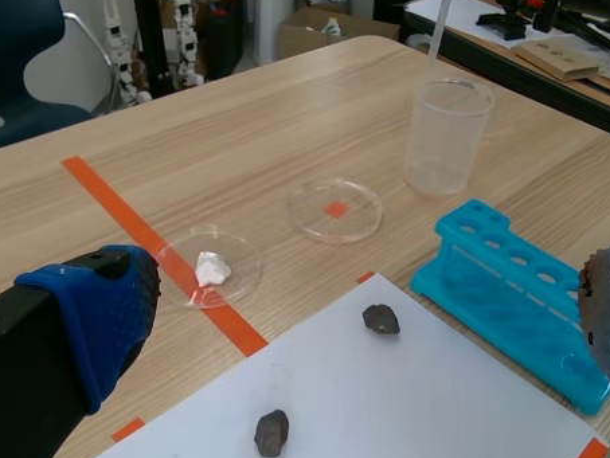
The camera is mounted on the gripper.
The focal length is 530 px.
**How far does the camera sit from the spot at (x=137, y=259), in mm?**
109 millimetres.

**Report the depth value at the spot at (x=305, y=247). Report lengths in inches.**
18.6 inches.

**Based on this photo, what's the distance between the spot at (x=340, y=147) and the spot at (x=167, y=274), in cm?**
26.1 centimetres.

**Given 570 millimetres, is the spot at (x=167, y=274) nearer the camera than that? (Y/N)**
Y.

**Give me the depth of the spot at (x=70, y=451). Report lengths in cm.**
31.8 centimetres.

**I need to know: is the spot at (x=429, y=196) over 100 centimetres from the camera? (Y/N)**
N.

